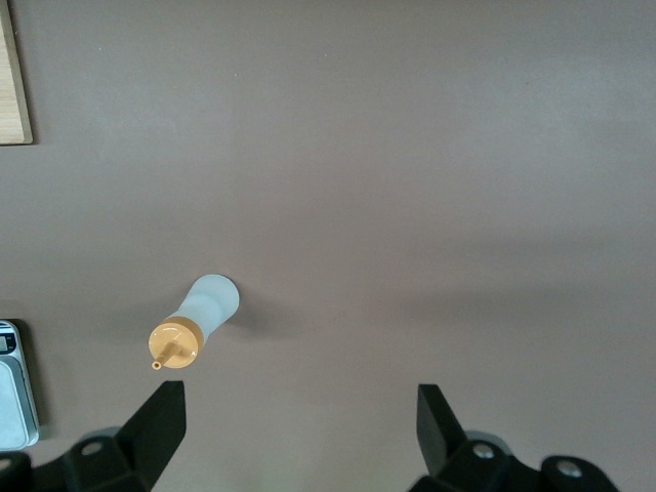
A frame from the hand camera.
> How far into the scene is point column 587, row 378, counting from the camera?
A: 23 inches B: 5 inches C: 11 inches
A
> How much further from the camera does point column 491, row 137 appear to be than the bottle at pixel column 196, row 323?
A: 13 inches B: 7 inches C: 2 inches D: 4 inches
D
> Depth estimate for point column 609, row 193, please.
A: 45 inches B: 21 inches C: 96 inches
B
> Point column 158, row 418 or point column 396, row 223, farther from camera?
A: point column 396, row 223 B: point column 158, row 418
A
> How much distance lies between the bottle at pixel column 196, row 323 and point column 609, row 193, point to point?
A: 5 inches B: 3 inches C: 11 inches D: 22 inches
D
